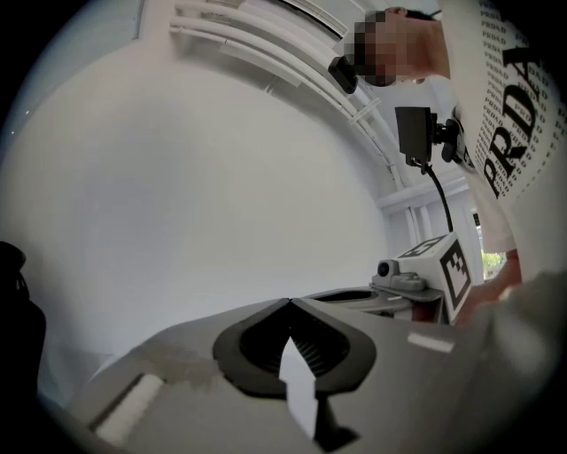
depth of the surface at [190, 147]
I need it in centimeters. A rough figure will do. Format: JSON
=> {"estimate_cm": 52}
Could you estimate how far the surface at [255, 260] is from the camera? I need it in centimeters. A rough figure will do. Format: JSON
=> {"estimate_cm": 57}
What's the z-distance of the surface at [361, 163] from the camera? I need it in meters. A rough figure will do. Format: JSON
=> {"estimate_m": 1.55}
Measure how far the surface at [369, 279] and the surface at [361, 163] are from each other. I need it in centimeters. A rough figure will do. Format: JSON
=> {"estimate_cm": 144}
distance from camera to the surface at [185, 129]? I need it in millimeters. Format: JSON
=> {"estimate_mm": 513}
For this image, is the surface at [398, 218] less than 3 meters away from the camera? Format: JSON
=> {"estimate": true}
